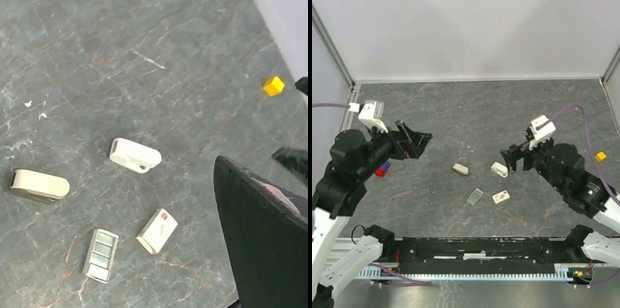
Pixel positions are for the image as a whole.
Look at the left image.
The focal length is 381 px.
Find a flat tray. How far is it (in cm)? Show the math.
Position in the image: (100, 253)
Edge pixels: (94, 279), (106, 231)
Apparent size = √((106 − 94)² + (279 − 231)²) = 49 px
Physical size ≈ 5.8 cm
Depth = focal length × physical size ÷ apparent size = 381 × 5.8 ÷ 49 = 45.1 cm
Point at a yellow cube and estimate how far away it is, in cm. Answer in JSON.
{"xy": [274, 85], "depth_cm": 73.7}
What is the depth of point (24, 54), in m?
0.524
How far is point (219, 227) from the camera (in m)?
0.573
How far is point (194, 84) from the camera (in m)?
0.661
